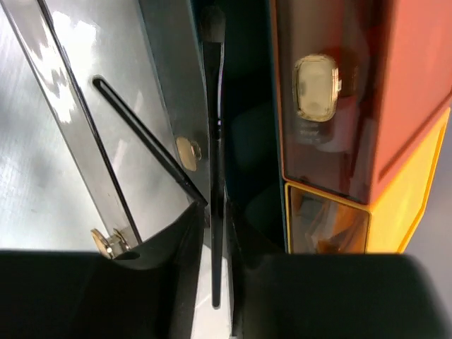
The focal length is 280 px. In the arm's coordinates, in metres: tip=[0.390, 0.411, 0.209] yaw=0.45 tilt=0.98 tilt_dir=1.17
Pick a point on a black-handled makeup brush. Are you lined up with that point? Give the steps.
Black-handled makeup brush: at (164, 157)
Spot straight below the gripper: (79, 151)
Error right in the picture ≈ 0.029 m
Error up in the picture ≈ 0.006 m (as if seen from straight overhead; perspective puts the point's pixel below the landing spot)
Picture right, in the arm's axes = (cos(yaw), sin(yaw)) = (cos(0.45), sin(0.45)) = (0.900, 0.435)
Picture up, in the arm's axes = (-sin(yaw), cos(yaw)) = (-0.435, 0.900)
Move = error right × picture right + error up × picture up = 0.029 × (0.900, 0.435) + 0.006 × (-0.435, 0.900) = (0.023, 0.018) m
Goal = tip + move = (0.390, 0.411) + (0.023, 0.018) = (0.413, 0.429) m
Length of the move = √(0.023² + 0.018²) = 0.029 m
Lined up (within 0.02 m)? 0.029 ≥ 0.02, so no
